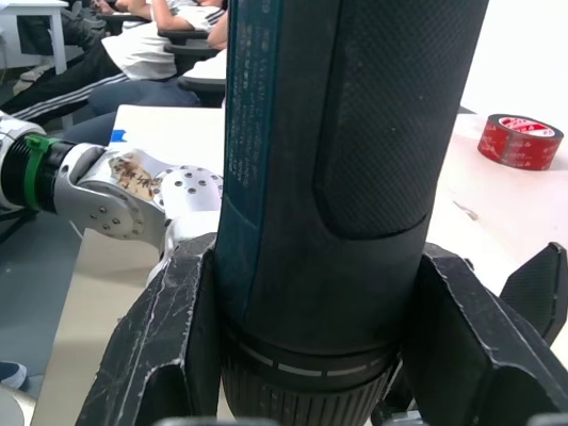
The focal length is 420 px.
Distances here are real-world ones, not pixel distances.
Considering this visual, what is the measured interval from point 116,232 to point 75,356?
0.283ft

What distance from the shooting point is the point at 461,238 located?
42.1 centimetres

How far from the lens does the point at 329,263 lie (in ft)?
0.209

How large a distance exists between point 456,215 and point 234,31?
0.448 m

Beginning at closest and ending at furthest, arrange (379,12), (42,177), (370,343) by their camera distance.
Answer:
(379,12) → (370,343) → (42,177)

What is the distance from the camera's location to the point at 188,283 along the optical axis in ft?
0.225

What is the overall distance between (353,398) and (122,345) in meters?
0.043

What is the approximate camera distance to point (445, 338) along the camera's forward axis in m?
0.067

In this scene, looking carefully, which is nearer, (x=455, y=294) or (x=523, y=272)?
(x=455, y=294)

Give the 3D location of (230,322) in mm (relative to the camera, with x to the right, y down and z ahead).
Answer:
(-9, 19, 75)

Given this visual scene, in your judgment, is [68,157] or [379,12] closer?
[379,12]

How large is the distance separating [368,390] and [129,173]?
251mm

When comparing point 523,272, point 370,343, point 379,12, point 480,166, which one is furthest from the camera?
point 480,166

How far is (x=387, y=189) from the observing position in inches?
2.37

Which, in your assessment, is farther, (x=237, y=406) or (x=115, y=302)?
(x=115, y=302)

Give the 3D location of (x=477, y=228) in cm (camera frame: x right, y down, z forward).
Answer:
(20.5, 1.6, 44.2)

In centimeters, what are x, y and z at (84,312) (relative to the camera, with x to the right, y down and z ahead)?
(-13.7, 6.8, 28.7)

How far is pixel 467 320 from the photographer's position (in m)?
0.062

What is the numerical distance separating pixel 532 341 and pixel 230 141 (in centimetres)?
5.3

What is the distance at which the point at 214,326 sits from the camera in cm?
7.7

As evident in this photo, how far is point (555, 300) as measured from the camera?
0.169 metres

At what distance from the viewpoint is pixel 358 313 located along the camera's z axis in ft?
0.226

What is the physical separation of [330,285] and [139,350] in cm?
3.0
